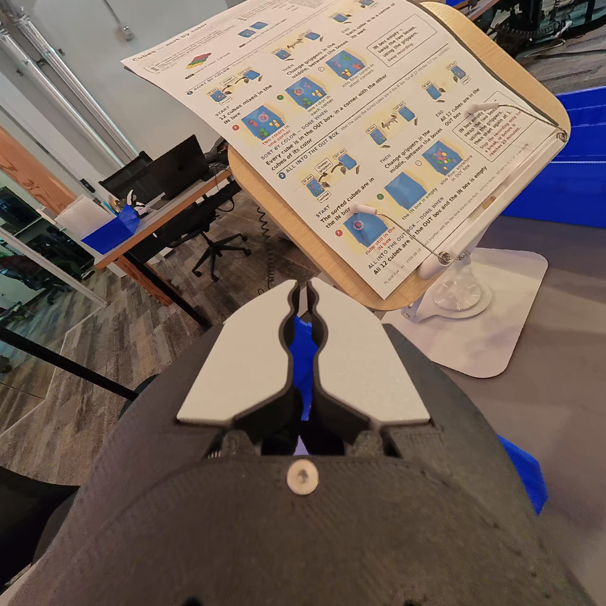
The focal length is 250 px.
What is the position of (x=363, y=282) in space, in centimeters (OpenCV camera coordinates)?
(5.4, -1.8, 22.6)

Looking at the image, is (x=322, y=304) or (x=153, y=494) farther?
(x=322, y=304)

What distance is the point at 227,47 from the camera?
291mm

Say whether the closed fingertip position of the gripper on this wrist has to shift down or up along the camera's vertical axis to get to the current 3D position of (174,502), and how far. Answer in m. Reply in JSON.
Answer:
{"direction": "down", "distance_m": 0.046}

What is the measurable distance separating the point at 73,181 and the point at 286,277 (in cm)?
283.5

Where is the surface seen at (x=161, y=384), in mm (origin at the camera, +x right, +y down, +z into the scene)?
(-40, 23, 72)

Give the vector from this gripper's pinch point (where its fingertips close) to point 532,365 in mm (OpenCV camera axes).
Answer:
(261, 82, 146)

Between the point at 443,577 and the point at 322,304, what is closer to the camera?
the point at 443,577

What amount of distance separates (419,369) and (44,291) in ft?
22.935

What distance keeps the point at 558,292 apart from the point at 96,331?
3.792 meters

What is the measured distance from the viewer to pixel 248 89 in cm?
25.8

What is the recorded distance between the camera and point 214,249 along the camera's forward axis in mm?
2496

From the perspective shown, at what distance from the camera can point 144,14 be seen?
9.869ft

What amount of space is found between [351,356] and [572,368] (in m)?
0.338

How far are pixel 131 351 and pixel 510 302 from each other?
2668mm

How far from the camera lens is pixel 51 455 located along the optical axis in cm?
177.0

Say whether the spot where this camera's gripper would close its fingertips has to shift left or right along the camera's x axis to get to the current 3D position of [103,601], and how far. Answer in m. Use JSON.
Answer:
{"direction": "left", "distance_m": 0.029}

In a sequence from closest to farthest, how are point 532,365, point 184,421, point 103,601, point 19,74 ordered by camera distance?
point 103,601 < point 184,421 < point 532,365 < point 19,74

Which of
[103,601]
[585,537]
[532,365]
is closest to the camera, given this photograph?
[103,601]

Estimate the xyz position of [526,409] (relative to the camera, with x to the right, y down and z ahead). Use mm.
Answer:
(234, 112, 267)

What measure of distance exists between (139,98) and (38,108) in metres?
1.042

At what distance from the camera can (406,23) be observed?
0.286 meters

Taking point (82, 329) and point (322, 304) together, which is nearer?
point (322, 304)

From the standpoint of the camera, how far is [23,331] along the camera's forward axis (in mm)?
4387

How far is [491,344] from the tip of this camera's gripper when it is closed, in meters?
0.302

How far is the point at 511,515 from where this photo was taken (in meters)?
0.047

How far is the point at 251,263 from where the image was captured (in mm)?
2365
